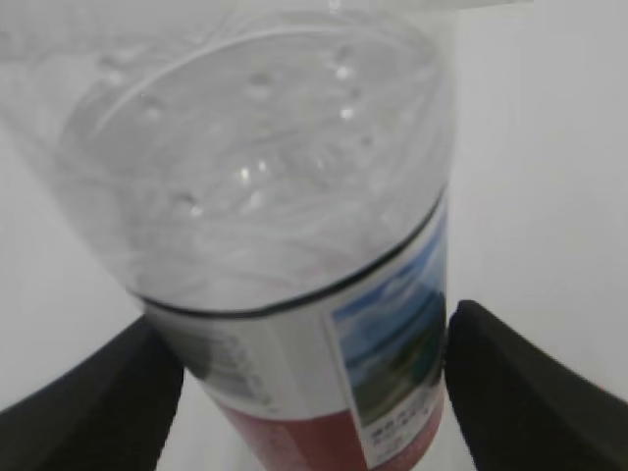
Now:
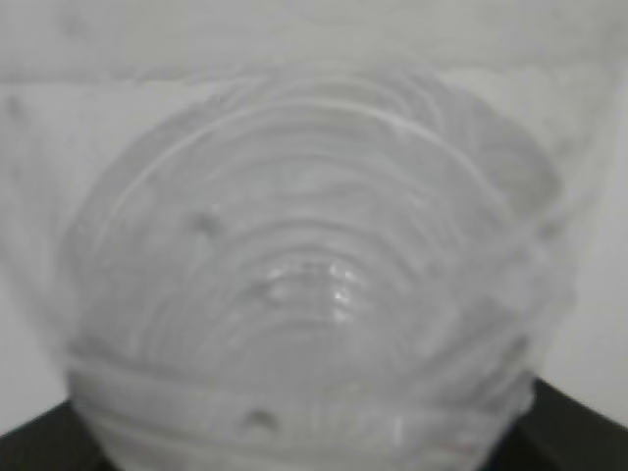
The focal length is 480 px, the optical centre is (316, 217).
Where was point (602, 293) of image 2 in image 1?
[531, 205]
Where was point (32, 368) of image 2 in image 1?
out of view
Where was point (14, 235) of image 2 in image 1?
out of view
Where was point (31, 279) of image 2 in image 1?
out of view
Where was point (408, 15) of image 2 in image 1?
out of view
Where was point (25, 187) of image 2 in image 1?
out of view
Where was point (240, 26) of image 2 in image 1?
out of view
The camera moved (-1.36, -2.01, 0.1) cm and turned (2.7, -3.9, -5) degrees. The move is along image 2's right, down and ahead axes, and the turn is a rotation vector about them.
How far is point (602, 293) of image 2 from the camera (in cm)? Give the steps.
Same point in image 1: (531, 205)
Lens distortion: small
With the camera's turn undone = (531, 205) rotated by (-2.7, 3.9, 5) degrees = (571, 248)
Parallax in y = 248 - 293 = -45 px
Pixels from centre = 248 - 217 = 31 px
Depth = (focal length * move down - pixels from centre * move ahead) / parallax = (480 * (-2.01) - 31 * 0.1) / (-45) = (-964.8 - 3.1) / (-45) = -967.9 / (-45) = 21.5 cm
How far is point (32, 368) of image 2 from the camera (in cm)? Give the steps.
Same point in image 1: out of view, so can't triangulate
Depth ≈ 23.7 cm
